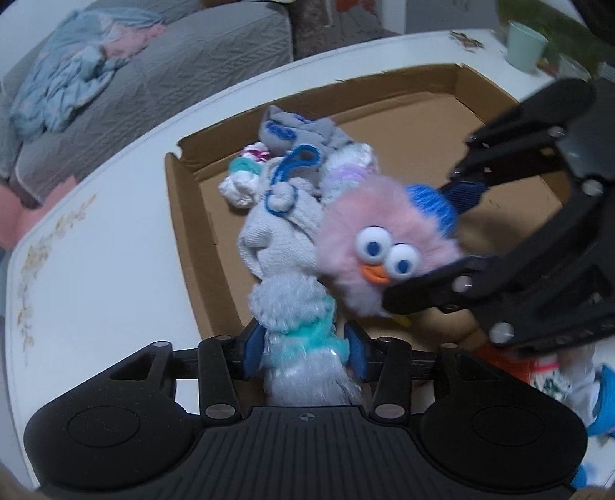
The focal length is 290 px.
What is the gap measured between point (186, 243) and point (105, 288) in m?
0.126

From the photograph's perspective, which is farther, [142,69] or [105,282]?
[142,69]

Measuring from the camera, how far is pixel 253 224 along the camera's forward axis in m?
0.159

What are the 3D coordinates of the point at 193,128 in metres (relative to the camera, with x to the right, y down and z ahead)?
(-0.132, -0.155, 0.286)

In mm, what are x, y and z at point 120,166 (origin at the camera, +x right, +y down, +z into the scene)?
(-227, -117, 280)

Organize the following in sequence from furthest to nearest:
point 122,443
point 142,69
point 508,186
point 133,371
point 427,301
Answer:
point 142,69, point 508,186, point 427,301, point 133,371, point 122,443

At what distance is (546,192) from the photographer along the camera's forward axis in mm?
192

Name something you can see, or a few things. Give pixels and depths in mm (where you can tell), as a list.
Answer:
- toy (381, 246): 119 mm
- mint cup (525, 46)
- white table (96, 250): 227 mm
- cardboard tray (481, 115): 232 mm

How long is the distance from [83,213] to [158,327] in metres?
0.197

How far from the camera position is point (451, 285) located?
0.333ft

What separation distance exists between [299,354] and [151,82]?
95.2cm

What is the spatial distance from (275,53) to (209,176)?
0.899m

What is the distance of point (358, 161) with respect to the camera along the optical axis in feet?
0.561

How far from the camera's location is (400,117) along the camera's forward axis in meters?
0.245

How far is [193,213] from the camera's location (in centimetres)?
18.6

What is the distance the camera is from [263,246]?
15.8 cm

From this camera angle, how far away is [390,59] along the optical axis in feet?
1.041
